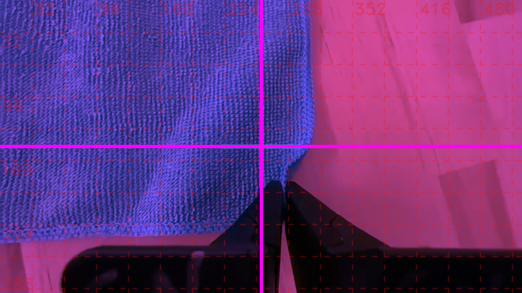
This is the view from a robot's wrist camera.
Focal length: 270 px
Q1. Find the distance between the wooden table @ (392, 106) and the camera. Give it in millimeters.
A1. Around 129 mm

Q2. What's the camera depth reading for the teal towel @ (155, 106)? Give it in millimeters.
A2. Around 113 mm

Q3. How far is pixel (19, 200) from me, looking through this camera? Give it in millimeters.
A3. Around 104 mm

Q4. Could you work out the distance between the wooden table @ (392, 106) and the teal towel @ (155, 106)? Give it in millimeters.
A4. Around 111 mm

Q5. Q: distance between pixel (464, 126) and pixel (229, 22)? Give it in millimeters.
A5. Around 127 mm

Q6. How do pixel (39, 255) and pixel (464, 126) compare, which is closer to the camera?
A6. Pixel (39, 255)

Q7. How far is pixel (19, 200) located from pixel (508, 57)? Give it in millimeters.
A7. Around 239 mm

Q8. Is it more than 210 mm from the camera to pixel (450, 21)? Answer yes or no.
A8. No

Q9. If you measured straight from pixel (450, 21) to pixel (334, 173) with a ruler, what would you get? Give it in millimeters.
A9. Around 103 mm

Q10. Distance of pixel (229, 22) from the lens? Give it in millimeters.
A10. Around 119 mm

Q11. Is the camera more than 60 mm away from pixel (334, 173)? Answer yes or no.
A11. Yes

